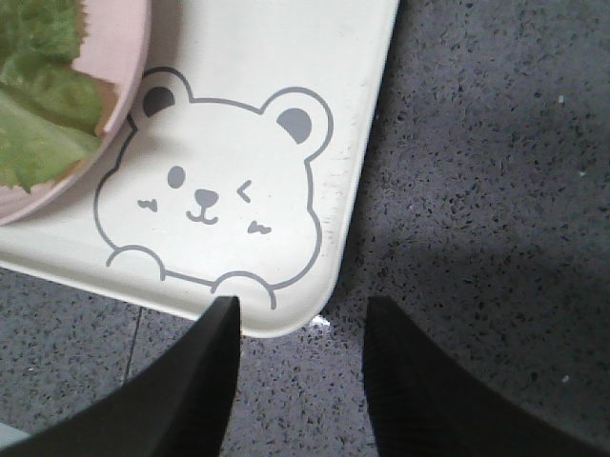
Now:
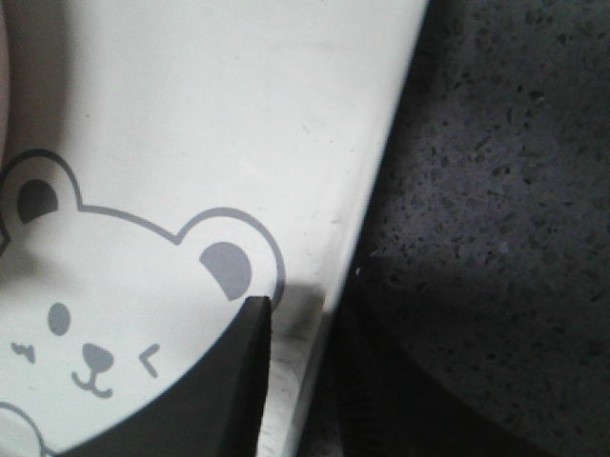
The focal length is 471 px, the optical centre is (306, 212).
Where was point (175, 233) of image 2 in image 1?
[259, 107]
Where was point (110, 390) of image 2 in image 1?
[216, 218]
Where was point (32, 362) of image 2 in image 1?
[155, 211]
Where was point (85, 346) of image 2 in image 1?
[196, 191]
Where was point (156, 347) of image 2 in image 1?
[249, 182]
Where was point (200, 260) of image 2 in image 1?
[277, 122]
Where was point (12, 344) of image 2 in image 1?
[139, 201]
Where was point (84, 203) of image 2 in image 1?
[194, 97]
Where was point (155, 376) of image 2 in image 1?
[249, 201]
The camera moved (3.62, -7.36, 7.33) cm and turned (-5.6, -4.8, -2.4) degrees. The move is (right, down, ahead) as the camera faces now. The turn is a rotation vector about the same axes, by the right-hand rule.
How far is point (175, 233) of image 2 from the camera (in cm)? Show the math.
Match in image 1: (259, 107)
Lens distortion: small
With the camera's turn undone = (259, 107) rotated by (5.6, 4.8, 2.4) degrees = (303, 57)
Disparity in y = 57 - 233 = -176 px
Pixels from centre = 57 - 212 = -155 px
Depth = (focal length · move down - pixels from centre · move ahead) / disparity = (471 · (-7.36) - (-155) · 7.33) / (-176) = (-3466.56 - (-1136.15)) / (-176) = -2330.41 / (-176) = 13.2 cm
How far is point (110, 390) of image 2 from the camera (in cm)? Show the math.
Match in image 1: (216, 218)
Lens distortion: small
With the camera's turn undone = (216, 218) rotated by (5.6, 4.8, 2.4) degrees = (257, 169)
Disparity in y = 169 - 390 = -221 px
Pixels from centre = 169 - 212 = -43 px
Depth = (focal length · move down - pixels from centre · move ahead) / disparity = (471 · (-7.36) - (-43) · 7.33) / (-221) = (-3466.56 - (-315.19)) / (-221) = -3151.37 / (-221) = 14.3 cm
